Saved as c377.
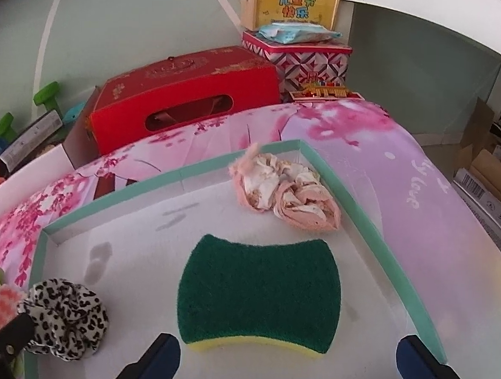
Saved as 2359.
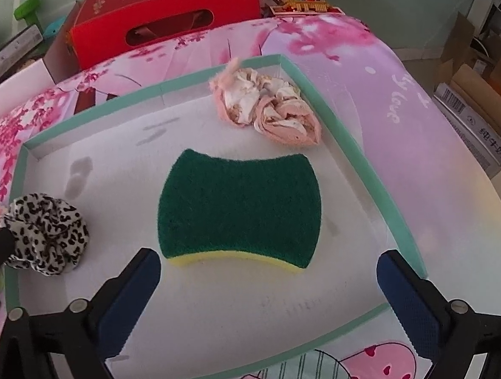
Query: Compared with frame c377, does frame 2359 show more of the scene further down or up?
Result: Down.
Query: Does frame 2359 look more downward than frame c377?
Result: Yes.
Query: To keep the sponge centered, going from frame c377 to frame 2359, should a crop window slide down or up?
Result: Up.
